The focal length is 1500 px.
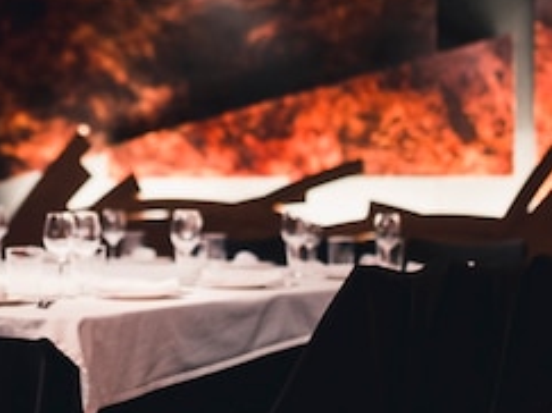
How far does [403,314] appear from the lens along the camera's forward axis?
10.3 ft

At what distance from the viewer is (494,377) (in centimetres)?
363

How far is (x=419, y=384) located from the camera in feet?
10.9

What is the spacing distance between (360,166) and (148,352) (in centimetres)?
439

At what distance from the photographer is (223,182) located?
824cm

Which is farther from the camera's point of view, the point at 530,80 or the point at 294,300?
the point at 530,80

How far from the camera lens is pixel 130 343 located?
3.15 m

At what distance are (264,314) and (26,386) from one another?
2.00ft

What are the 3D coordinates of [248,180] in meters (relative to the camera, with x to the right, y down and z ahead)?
(-0.15, -0.14, 8.20)

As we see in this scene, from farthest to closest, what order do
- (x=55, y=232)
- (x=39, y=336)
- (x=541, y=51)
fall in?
(x=541, y=51), (x=55, y=232), (x=39, y=336)

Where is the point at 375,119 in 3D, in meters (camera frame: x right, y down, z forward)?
(0.52, -0.46, 7.94)

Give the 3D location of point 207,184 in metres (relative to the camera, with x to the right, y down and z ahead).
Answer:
(-0.37, -0.12, 8.27)

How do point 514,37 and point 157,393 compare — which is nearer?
point 157,393

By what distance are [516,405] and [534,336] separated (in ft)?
0.60

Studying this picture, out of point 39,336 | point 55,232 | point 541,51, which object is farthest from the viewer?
point 541,51

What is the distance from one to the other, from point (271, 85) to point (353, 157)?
0.61 metres

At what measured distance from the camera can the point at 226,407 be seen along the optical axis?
4276 mm

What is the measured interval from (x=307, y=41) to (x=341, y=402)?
517 centimetres

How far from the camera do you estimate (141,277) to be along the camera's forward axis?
412 cm

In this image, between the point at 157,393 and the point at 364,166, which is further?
the point at 364,166

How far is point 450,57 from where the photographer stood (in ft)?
25.6

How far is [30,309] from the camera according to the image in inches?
123

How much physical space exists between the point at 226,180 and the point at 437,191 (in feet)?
3.83
